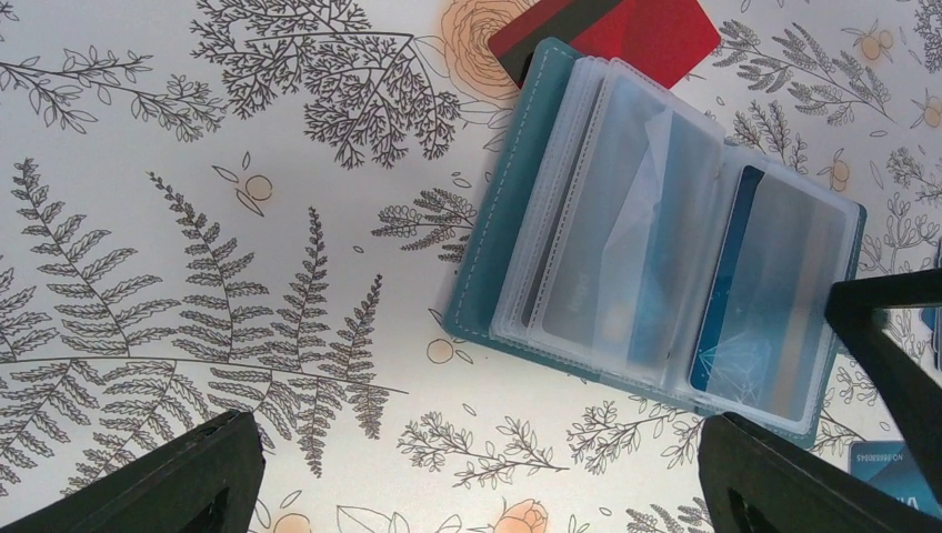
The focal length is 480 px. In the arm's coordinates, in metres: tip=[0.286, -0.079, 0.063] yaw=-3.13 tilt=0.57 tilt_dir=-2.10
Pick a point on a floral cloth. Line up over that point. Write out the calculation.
Floral cloth: pixel (250, 141)
Where the gripper would land: (424, 384)
Error right in the picture ~ -0.050 m
Error up in the picture ~ 0.074 m
Picture right, in the arm's axes = (cos(yaw), sin(yaw)) = (cos(-3.13), sin(-3.13)) = (-1.000, -0.012)
Picture up, in the arm's axes = (-sin(yaw), cos(yaw)) = (0.012, -1.000)
Move = error right * picture right + error up * picture up = -0.050 * (-1.000, -0.012) + 0.074 * (0.012, -1.000) = (0.051, -0.073) m
Goal = tip + move = (0.286, -0.079) + (0.051, -0.073) = (0.337, -0.152) m
Distance to move = sqrt(0.051**2 + (-0.073)**2) = 0.089 m
Already lined up (within 0.02 m)? 0.089 >= 0.02, so no
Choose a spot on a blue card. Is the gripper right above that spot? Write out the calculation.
Blue card: pixel (884, 466)
Where the gripper would land: (424, 384)
Error right in the picture ~ 0.202 m
Error up in the picture ~ -0.050 m
Picture right, in the arm's axes = (cos(yaw), sin(yaw)) = (cos(-3.13), sin(-3.13)) = (-1.000, -0.012)
Picture up, in the arm's axes = (-sin(yaw), cos(yaw)) = (0.012, -1.000)
Move = error right * picture right + error up * picture up = 0.202 * (-1.000, -0.012) + (-0.050) * (0.012, -1.000) = (-0.203, 0.048) m
Goal = tip + move = (0.286, -0.079) + (-0.203, 0.048) = (0.083, -0.031) m
Distance to move = sqrt((-0.203)**2 + 0.048**2) = 0.209 m
Lined up (within 0.02 m)? 0.209 >= 0.02, so no
